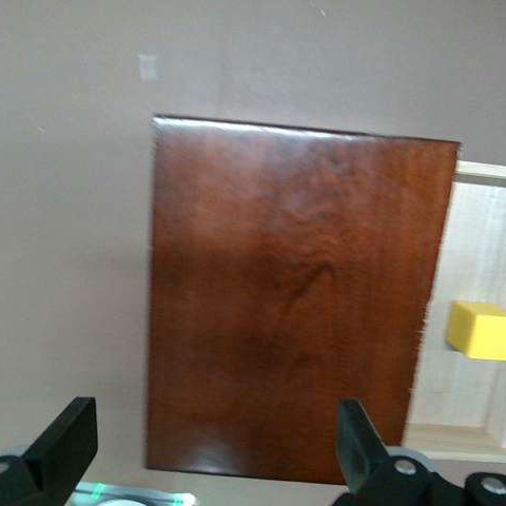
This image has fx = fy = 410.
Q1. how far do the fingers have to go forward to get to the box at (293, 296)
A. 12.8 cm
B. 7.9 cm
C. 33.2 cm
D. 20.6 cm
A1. D. 20.6 cm

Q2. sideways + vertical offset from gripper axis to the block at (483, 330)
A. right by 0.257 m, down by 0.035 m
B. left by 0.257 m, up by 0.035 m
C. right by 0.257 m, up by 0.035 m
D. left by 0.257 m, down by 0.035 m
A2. A. right by 0.257 m, down by 0.035 m

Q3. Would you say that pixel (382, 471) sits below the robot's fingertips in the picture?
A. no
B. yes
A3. B. yes

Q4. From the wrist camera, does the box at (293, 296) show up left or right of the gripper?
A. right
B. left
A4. A. right

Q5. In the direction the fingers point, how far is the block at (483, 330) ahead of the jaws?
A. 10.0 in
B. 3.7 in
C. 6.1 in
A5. A. 10.0 in

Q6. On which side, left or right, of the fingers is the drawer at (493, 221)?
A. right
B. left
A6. A. right

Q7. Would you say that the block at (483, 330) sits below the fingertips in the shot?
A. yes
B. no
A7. B. no

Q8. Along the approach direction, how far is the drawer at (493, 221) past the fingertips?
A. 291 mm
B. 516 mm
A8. A. 291 mm

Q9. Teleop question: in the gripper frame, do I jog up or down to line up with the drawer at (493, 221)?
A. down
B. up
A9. B. up

